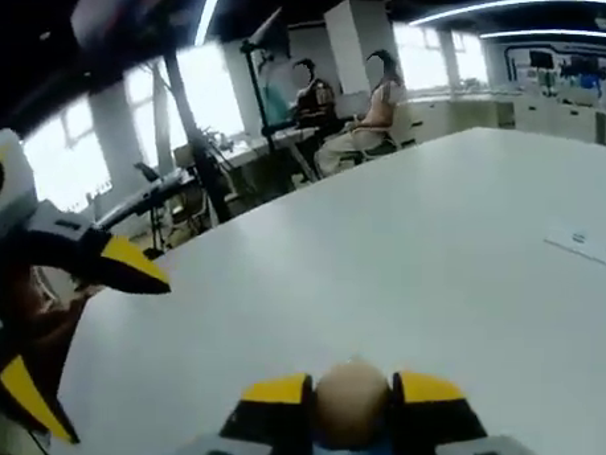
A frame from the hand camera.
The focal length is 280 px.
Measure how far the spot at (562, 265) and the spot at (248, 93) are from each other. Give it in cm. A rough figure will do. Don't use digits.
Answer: four hundred sixty-two centimetres
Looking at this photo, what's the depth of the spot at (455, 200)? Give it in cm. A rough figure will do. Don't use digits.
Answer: thirty-four centimetres
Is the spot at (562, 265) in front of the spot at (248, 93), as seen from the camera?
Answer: yes
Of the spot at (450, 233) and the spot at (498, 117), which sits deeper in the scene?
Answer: the spot at (498, 117)
